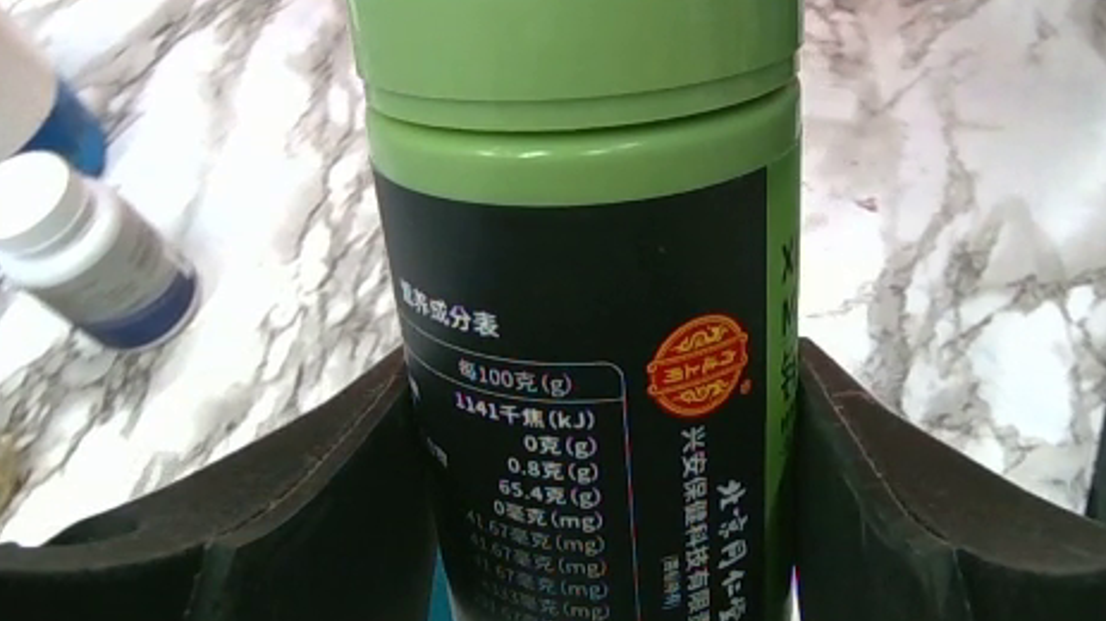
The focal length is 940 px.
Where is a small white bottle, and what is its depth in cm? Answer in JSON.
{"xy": [65, 237], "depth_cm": 34.6}
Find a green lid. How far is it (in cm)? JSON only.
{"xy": [600, 10], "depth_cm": 8.0}
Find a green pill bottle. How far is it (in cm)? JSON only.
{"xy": [574, 63], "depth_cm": 8.2}
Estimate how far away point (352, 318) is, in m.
0.400
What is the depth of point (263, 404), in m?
0.383
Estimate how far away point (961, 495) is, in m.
0.084
